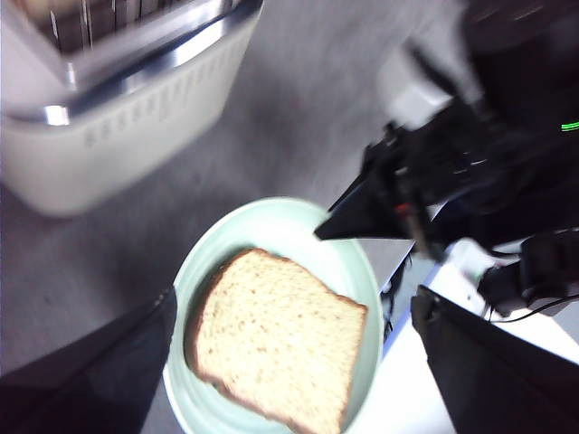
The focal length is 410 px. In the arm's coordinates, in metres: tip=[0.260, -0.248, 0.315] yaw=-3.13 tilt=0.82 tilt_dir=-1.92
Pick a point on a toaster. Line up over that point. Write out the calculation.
Toaster: pixel (113, 83)
Where the gripper would land: (214, 344)
Gap right in the picture ≈ -0.083 m
Gap up in the picture ≈ 0.166 m
Picture right, in the arm's axes = (cos(yaw), sin(yaw)) = (cos(-3.13), sin(-3.13)) = (-1.000, -0.012)
Picture up, in the arm's axes = (-sin(yaw), cos(yaw)) = (0.012, -1.000)
Move = gap right · picture right + gap up · picture up = -0.083 · (-1.000, -0.012) + 0.166 · (0.012, -1.000) = (0.085, -0.165) m
Target = tip + move = (0.260, -0.248) + (0.085, -0.165) = (0.345, -0.413) m
Length of the move = √(0.085² + (-0.165)²) = 0.186 m
Lined up to begin with (within 0.02 m)? 0.186 ≥ 0.02, so no
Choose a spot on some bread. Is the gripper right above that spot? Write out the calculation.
Bread: pixel (272, 336)
Where the gripper would land: (214, 344)
Gap right in the picture ≈ 0.038 m
Gap up in the picture ≈ 0.006 m
Picture right, in the arm's axes = (cos(yaw), sin(yaw)) = (cos(-3.13), sin(-3.13)) = (-1.000, -0.012)
Picture up, in the arm's axes = (-sin(yaw), cos(yaw)) = (0.012, -1.000)
Move = gap right · picture right + gap up · picture up = 0.038 · (-1.000, -0.012) + 0.006 · (0.012, -1.000) = (-0.038, -0.006) m
Target = tip + move = (0.260, -0.248) + (-0.038, -0.006) = (0.222, -0.254) m
Length of the move = √((-0.038)² + (-0.006)²) = 0.038 m
Lined up (within 0.02 m)? 0.038 ≥ 0.02, so no
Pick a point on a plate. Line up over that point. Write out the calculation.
Plate: pixel (278, 225)
Where the gripper would land: (214, 344)
Gap right in the picture ≈ 0.048 m
Gap up in the picture ≈ 0.094 m
Picture right, in the arm's axes = (cos(yaw), sin(yaw)) = (cos(-3.13), sin(-3.13)) = (-1.000, -0.012)
Picture up, in the arm's axes = (-sin(yaw), cos(yaw)) = (0.012, -1.000)
Move = gap right · picture right + gap up · picture up = 0.048 · (-1.000, -0.012) + 0.094 · (0.012, -1.000) = (-0.047, -0.095) m
Target = tip + move = (0.260, -0.248) + (-0.047, -0.095) = (0.213, -0.343) m
Length of the move = √((-0.047)² + (-0.095)²) = 0.106 m
Lined up to begin with (within 0.02 m)? 0.106 ≥ 0.02, so no
